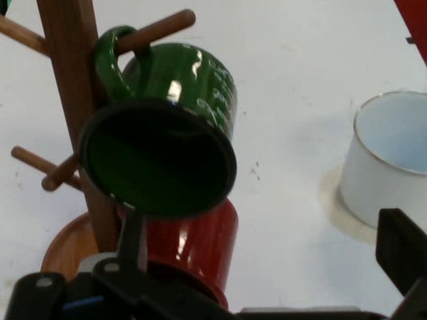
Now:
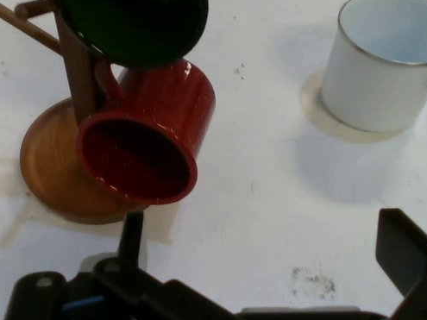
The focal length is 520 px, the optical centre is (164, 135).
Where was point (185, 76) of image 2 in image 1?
hidden
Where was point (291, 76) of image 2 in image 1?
[307, 174]
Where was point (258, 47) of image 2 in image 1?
[271, 144]
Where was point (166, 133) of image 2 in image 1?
[194, 273]
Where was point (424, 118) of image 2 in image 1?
out of view
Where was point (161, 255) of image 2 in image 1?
out of view
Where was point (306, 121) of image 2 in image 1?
[328, 224]
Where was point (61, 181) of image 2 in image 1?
hidden
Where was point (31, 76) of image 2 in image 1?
hidden
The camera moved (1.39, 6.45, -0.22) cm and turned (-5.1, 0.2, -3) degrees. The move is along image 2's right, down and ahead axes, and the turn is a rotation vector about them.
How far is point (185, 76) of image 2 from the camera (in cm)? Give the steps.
Match in image 1: hidden, so can't triangulate
Depth ≈ 41.0 cm
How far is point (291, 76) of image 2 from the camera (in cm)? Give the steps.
Match in image 1: (307, 174)
Lens distortion: small
With the camera's turn undone = (307, 174) rotated by (5.1, -0.2, 3) degrees = (304, 135)
Disparity in y = 135 - 76 = 59 px
Pixels from centre = 135 - 135 = 0 px
Depth = (focal length · move down - pixels from centre · move ahead) / disparity = (520 · 6.45 - 0 · (-0.22)) / 59 = (3354 - 0) / 59 = 3354 / 59 = 56.8 cm
